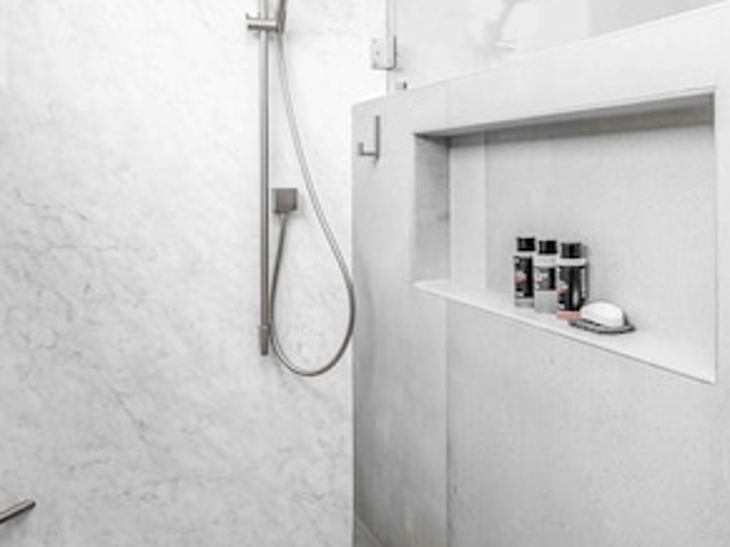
> The recessed wall niche closer than the shower hose? Reply YES or NO.
YES.
> The spot at (x=327, y=159) closer than the spot at (x=711, y=427)? Reply YES or NO.
NO.
> Could you tell me how far apart the recessed wall niche seen at (x=590, y=207) and the shower hose seen at (x=284, y=242) really are? Answer in cm.
72 centimeters.
> Quick one: depth of the spot at (x=33, y=114)? Answer in cm.
162 centimeters.
> Estimate the camera's range to the spot at (x=56, y=219). Answer in cm.
164 centimeters.
